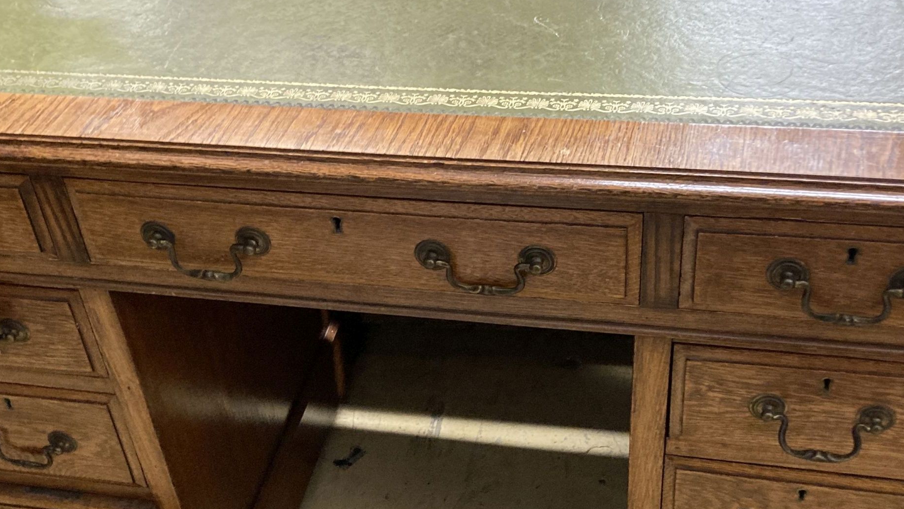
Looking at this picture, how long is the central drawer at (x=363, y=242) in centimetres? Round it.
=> 49
